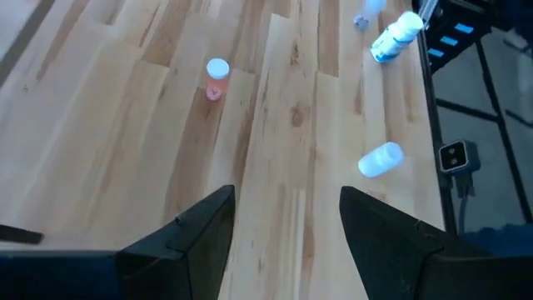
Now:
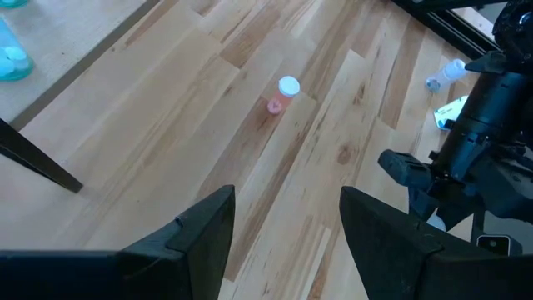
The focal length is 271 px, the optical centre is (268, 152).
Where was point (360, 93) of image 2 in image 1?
[294, 53]
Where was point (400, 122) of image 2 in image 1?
[340, 68]
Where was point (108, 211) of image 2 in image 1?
[80, 248]
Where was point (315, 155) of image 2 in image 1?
[269, 126]
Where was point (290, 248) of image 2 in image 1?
[272, 220]
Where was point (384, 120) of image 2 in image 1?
[325, 71]
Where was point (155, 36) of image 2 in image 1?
[67, 60]
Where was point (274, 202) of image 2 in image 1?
[243, 182]
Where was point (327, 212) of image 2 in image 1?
[297, 174]
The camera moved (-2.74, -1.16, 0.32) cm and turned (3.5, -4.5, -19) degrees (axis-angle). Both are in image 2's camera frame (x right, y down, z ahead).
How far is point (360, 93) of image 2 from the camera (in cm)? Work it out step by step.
Same point in image 1: (294, 53)
Lens distortion: small
Without the rotation = (294, 53) rotated by (-3.5, 4.5, 19) degrees = (343, 87)
Disparity in x = 343 − 360 = -17 px
Pixels from centre = 343 − 268 = 75 px
Depth = (focal length × move right − pixels from centre × move ahead) ÷ disparity = (271 × (-2.74) − 75 × 0.32) ÷ (-17) = (-742.54 − 24) ÷ (-17) = -766.54 ÷ (-17) = 45.1 cm
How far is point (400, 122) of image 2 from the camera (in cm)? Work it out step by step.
Same point in image 1: (340, 68)
Lens distortion: small
Without the rotation = (340, 68) rotated by (-3.5, 4.5, 19) degrees = (383, 115)
Disparity in x = 383 − 400 = -17 px
Pixels from centre = 383 − 268 = 115 px
Depth = (focal length × move right − pixels from centre × move ahead) ÷ disparity = (271 × (-2.74) − 115 × 0.32) ÷ (-17) = (-742.54 − 36.8) ÷ (-17) = -779.34 ÷ (-17) = 45.8 cm
